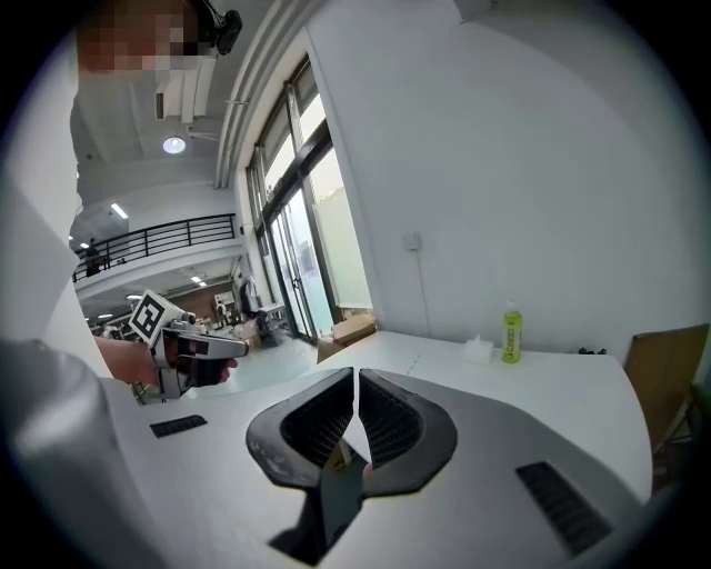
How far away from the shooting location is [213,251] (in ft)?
11.974

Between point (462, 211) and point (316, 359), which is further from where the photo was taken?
point (316, 359)

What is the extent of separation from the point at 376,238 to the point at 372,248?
0.066 metres

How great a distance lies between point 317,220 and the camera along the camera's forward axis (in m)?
1.822

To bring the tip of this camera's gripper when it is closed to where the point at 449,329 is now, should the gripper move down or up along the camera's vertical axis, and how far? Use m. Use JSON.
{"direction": "down", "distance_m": 0.169}

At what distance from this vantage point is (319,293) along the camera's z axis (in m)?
2.131

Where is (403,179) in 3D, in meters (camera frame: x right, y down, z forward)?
(0.248, -0.541, 0.757)

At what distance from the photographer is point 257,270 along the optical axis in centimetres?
359.3

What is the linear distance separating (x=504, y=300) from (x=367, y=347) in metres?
0.686

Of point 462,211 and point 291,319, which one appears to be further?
point 291,319

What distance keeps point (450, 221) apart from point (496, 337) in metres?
0.558

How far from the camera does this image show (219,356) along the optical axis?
196mm

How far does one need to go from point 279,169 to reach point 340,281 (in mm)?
2358

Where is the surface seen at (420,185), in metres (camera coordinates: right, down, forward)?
(0.313, -0.482, 0.706)

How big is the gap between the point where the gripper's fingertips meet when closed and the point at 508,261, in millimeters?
756

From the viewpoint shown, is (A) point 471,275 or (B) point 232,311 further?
(B) point 232,311

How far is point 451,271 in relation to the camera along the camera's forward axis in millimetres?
710

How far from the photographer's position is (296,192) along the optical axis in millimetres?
2055

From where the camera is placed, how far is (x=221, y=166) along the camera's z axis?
3.239 meters

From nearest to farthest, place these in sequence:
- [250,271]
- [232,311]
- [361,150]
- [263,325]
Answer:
[361,150] < [263,325] < [250,271] < [232,311]

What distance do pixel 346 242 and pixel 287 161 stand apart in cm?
190.0

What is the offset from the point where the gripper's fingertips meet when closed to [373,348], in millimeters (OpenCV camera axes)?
(102, 270, 722)

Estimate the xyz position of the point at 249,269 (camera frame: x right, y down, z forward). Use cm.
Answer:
(-259.9, -39.4, 372.6)

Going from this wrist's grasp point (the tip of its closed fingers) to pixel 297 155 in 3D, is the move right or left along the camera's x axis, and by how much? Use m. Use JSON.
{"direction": "left", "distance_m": 0.695}

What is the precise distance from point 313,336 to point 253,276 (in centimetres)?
219.8

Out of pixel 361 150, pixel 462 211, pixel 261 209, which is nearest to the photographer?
pixel 462 211

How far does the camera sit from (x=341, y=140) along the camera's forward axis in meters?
0.940
